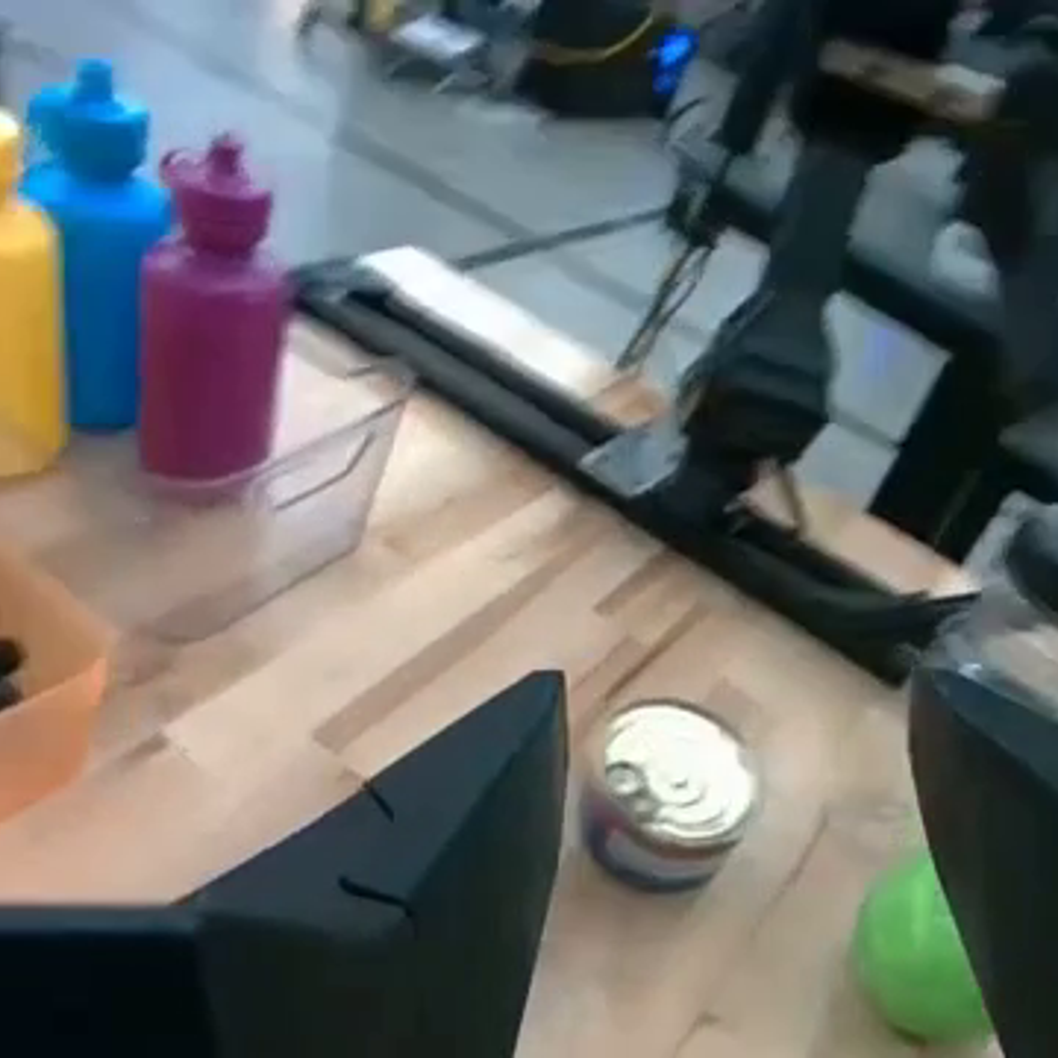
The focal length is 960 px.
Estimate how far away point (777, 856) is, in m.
0.48
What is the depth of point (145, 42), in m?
3.74
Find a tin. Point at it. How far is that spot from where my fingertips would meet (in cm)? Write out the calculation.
Where the fingertips would meet: pixel (748, 704), depth ~ 11.0 cm
Tin: pixel (668, 780), depth ~ 44.4 cm
Forward = object depth - fingertip depth = 44.4 - 11.0 = 33.4 cm
Right of the fingertips ~ -0.6 cm
Down from the fingertips ~ 9.4 cm
Distance = sqrt(forward**2 + right**2 + down**2) = sqrt(33.4**2 + (-0.6)**2 + 9.4**2) = 34.7 cm
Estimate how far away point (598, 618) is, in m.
0.58
